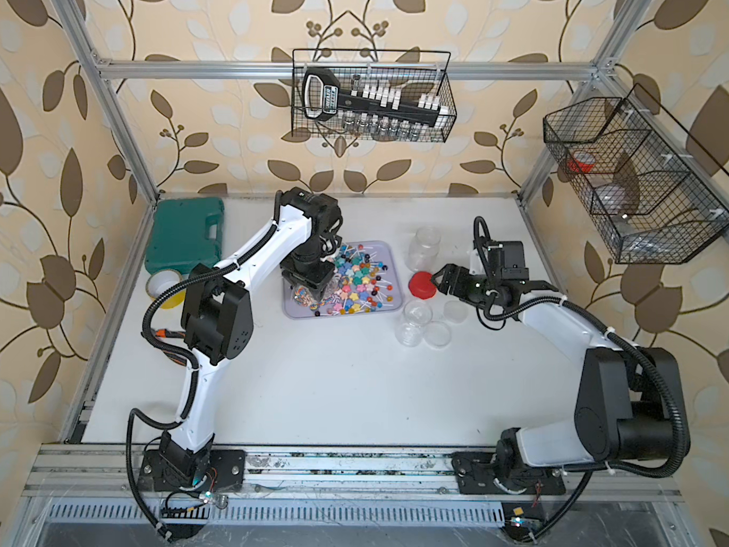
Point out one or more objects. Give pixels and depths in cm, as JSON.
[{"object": "clear plastic jar lid", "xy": [437, 333], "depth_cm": 95.0}, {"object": "clear candy jar", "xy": [423, 249], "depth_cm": 97.5}, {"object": "clear jar colourful candies", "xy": [417, 313], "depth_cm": 86.1}, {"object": "black socket set rail", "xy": [323, 94], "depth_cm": 86.7}]
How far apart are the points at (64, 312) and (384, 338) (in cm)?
72.5
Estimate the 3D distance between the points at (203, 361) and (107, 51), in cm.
77.6
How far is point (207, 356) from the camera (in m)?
0.580
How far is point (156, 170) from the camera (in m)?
1.201
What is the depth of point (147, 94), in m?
0.998
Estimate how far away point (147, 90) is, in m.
0.996
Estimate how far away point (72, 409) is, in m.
0.878
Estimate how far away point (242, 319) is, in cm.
55.2
